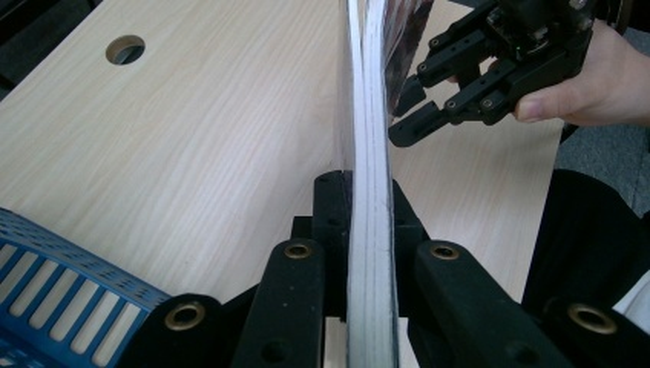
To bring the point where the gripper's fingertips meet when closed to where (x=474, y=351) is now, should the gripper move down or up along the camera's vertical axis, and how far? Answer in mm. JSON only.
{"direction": "down", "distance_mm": 17}

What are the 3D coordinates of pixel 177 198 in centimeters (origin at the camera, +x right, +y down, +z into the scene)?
(-15.2, 1.5, 34.2)

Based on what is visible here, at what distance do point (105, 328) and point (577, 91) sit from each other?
41.4 cm

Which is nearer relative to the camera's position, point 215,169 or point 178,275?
point 178,275

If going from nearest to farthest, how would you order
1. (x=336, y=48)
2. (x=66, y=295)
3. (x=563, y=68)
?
(x=563, y=68) < (x=66, y=295) < (x=336, y=48)

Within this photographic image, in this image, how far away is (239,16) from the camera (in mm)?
435

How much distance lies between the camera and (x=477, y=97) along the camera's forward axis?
0.22 m

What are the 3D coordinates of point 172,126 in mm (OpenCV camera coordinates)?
(-172, -65, 375)

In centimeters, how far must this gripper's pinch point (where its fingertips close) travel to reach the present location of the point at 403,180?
24.2

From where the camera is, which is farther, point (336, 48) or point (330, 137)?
point (336, 48)

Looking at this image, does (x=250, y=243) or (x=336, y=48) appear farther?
(x=336, y=48)

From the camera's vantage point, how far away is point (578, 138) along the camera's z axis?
111.2 centimetres

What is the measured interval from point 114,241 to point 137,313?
76 millimetres

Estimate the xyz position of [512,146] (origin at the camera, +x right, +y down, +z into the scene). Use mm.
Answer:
(202, -40, 356)

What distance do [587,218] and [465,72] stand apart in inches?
9.72

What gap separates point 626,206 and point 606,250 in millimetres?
79

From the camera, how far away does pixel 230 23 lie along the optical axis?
431mm

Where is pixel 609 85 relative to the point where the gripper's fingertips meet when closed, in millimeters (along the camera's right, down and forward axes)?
(177, -72, 103)

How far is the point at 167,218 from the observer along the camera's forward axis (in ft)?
1.10

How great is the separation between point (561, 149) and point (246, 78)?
3.691 ft

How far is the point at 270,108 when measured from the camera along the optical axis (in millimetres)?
381

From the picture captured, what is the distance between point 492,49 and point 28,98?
498 millimetres

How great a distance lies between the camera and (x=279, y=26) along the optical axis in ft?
1.40

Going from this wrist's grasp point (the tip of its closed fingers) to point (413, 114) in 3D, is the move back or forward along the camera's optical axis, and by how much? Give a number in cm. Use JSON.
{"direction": "forward", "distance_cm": 12.4}

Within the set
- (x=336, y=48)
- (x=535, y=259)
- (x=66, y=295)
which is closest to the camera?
(x=66, y=295)

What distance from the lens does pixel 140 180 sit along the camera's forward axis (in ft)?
1.15

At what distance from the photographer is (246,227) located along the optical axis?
1.082 ft
